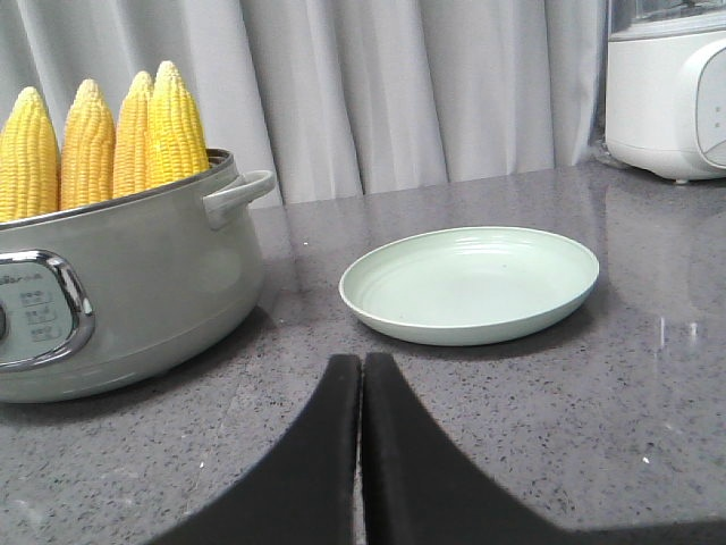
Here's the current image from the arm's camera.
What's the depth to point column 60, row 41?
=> 79.3 centimetres
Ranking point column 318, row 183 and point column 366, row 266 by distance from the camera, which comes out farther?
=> point column 318, row 183
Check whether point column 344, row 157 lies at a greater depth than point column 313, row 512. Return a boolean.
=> true
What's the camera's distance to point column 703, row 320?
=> 37.4 centimetres
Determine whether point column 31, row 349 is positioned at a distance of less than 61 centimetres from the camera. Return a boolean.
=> true
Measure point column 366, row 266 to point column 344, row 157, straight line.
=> 37.0 centimetres
